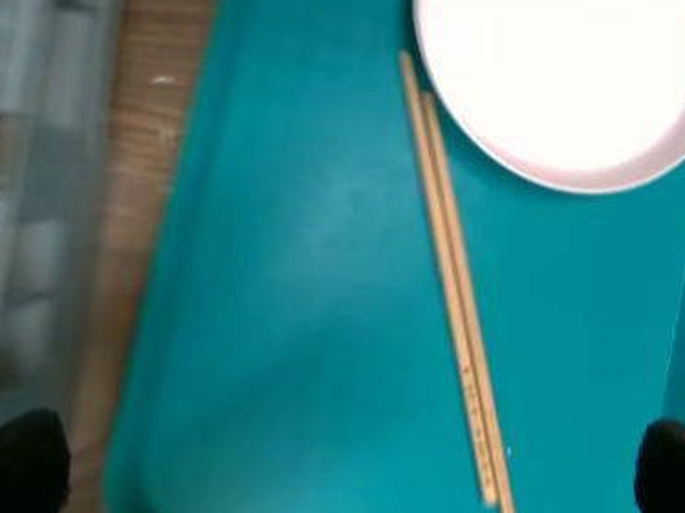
Question: What's the lateral misalignment of the white plate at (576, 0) relative to the jaws?
Answer: For the white plate: 12.4 cm right.

Question: Would a 34 cm advance of the TCP along its approach vector fall short of the teal tray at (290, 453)?
Answer: No

Question: Which one, up or down in the camera frame, makes the tool point straight at the chopstick at (489, 451)?
Answer: Down.

